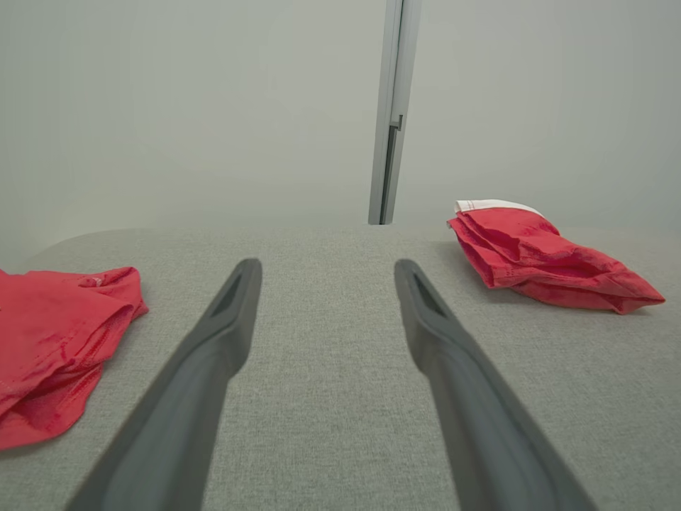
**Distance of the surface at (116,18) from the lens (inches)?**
around 24.7 in

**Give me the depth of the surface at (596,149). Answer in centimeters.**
around 83.8 cm

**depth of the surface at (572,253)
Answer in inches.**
around 12.8 in

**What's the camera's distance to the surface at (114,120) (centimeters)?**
around 70.9 cm

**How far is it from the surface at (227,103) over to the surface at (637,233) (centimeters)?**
around 80.7 cm

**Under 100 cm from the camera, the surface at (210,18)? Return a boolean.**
true

